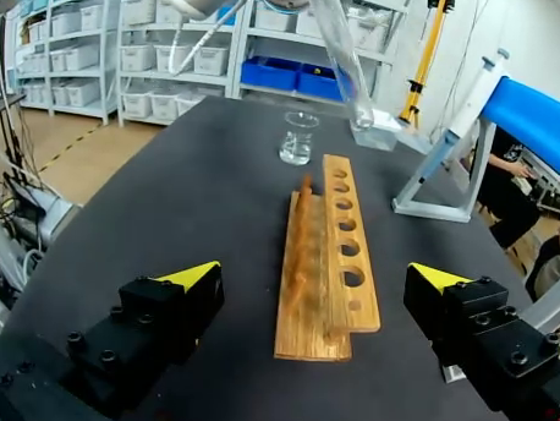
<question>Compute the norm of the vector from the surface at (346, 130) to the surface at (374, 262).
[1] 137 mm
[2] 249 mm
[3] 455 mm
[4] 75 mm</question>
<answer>3</answer>
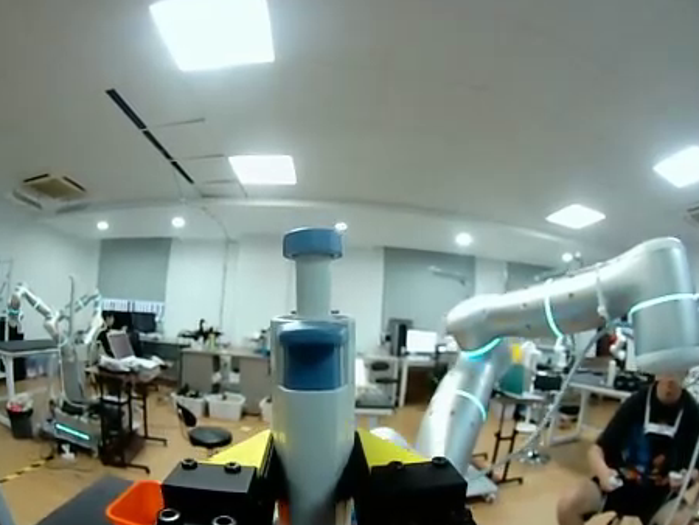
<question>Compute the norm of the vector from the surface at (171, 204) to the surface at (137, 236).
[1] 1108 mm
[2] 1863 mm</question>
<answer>2</answer>
